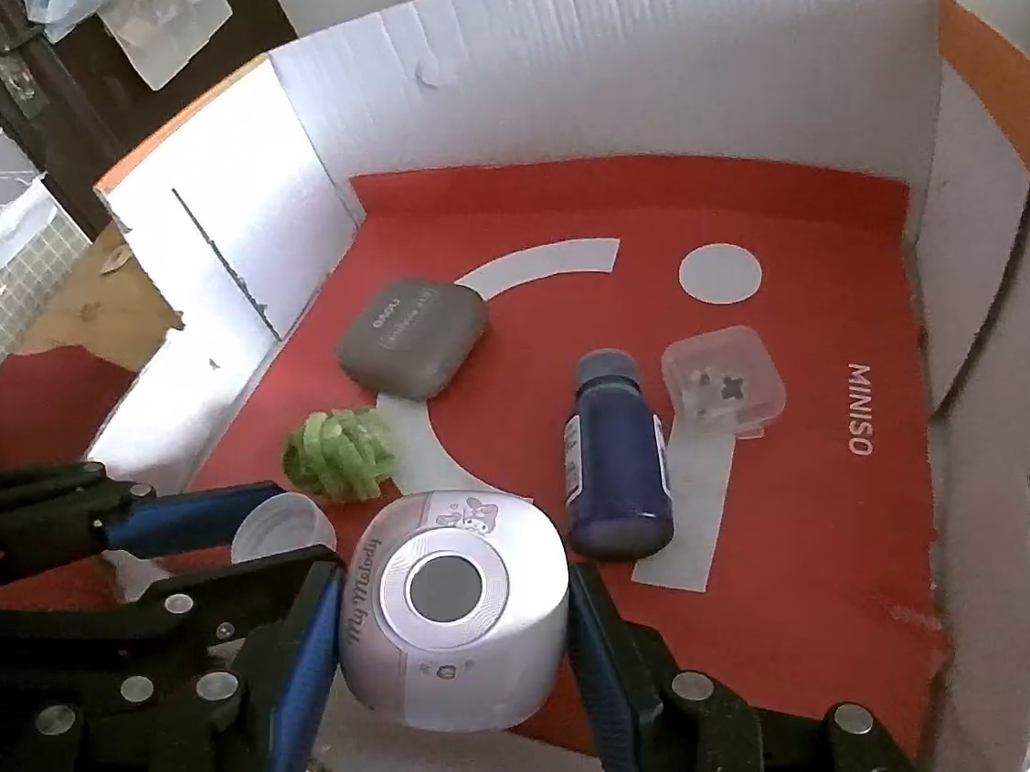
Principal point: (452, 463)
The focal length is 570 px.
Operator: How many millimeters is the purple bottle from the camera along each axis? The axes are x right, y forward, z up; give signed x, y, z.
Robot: (40, 129, -15)
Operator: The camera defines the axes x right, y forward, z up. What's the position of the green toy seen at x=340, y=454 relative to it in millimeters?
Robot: (-33, 168, -6)
